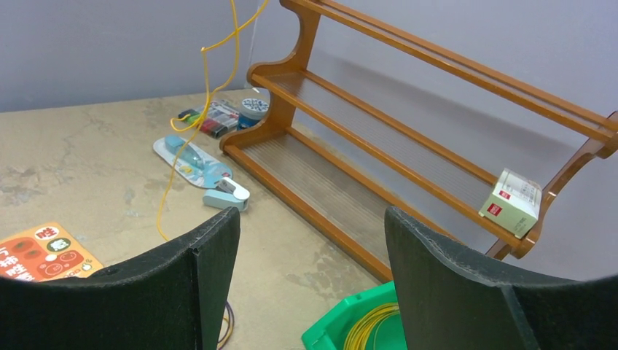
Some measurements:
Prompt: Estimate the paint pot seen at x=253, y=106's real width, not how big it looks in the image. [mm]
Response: about 53 mm

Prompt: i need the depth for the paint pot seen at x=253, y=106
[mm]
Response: about 656 mm

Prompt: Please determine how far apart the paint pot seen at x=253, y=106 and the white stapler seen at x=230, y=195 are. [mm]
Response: about 241 mm

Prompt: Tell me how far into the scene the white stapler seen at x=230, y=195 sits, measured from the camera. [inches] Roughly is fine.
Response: about 19 in

